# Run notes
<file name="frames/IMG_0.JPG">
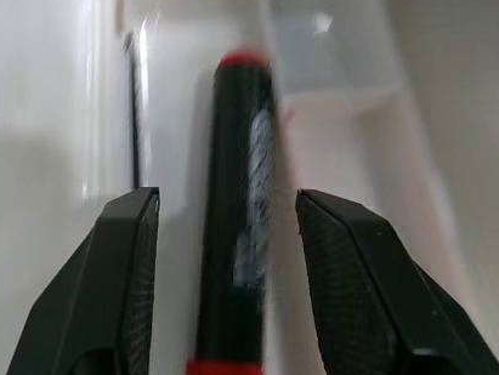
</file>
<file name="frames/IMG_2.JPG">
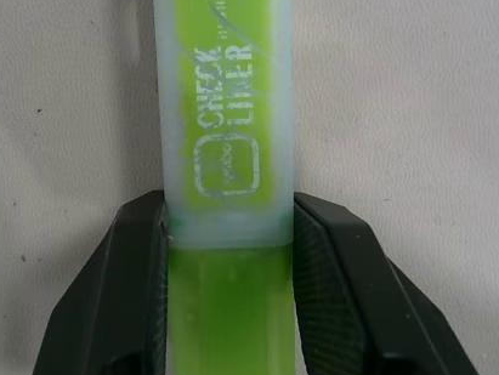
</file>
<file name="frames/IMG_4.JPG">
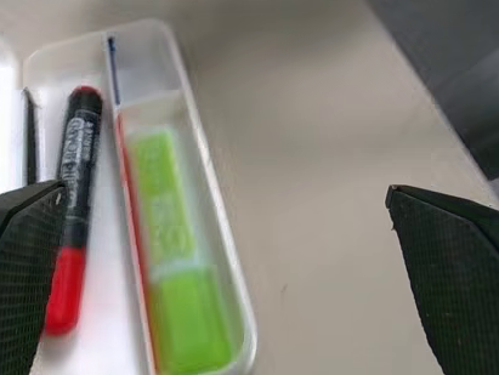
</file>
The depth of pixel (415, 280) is 3.8 inches.
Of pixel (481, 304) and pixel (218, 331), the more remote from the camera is pixel (218, 331).
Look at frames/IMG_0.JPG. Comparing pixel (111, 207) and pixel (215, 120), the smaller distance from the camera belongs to pixel (111, 207).
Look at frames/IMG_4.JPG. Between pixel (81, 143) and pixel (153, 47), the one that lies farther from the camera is pixel (153, 47).
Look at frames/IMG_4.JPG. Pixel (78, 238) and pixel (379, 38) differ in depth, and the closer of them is pixel (78, 238).
